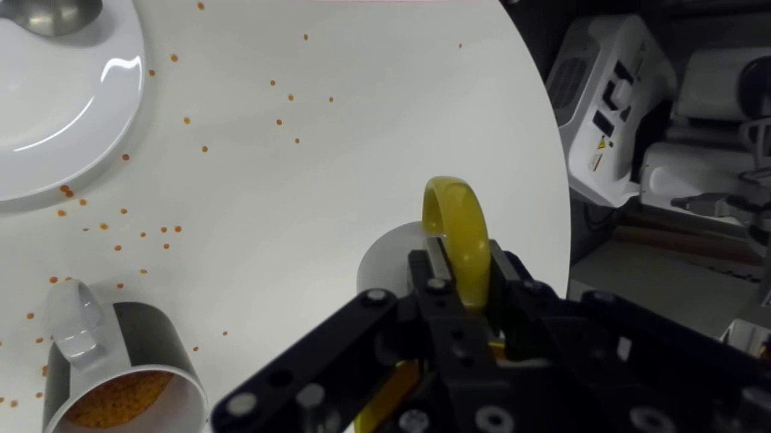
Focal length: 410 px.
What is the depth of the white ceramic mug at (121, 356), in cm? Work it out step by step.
Physical size ≈ 9.7 cm
Endpoints: (49, 356), (187, 356)
Size in pixels = 187 - 49 = 138 px
Depth = focal length * physical size / size in pixels = 410 * 9.7 / 138 = 28.8 cm
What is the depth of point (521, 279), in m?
0.136
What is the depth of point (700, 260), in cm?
216.1
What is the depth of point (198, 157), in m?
0.333
